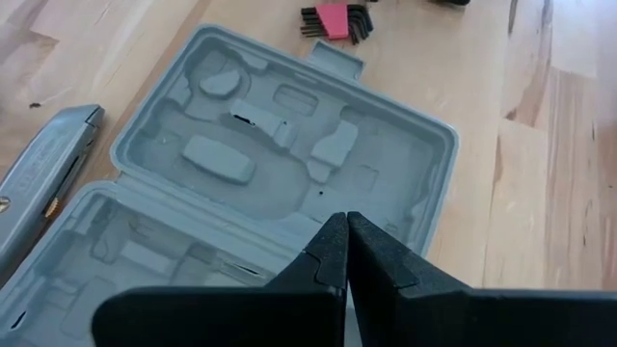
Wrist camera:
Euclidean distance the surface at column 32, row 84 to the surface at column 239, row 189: 6.8 in
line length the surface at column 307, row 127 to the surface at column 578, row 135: 9.3 in
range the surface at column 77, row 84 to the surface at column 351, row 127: 8.1 in
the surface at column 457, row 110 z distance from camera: 10.2 in
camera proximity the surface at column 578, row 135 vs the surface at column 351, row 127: The surface at column 351, row 127
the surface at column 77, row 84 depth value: 9.0 in
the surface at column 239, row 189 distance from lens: 8.4 in
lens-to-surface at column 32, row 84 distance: 8.9 in
